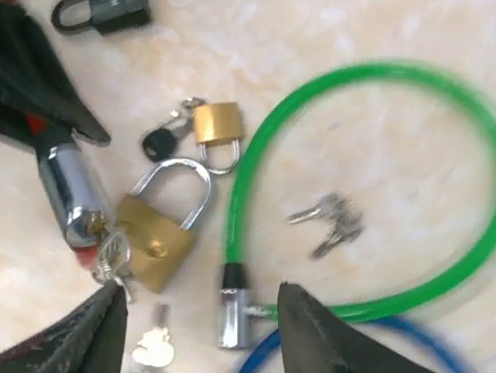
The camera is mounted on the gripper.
In the left-right direction, the key at pixel x=330, y=204 is displaced from the claw by 8.6 centimeters to the right.
The approach-axis offset between the TCP and the key at pixel x=330, y=204 is 16.3 centimeters.
In the left-right direction, the small brass padlock at pixel x=160, y=238 is displaced from the claw by 3.8 centimeters to the left.
The fingertips would come level with the small brass padlock at pixel x=160, y=238 after a forward move of 14.2 centimeters.
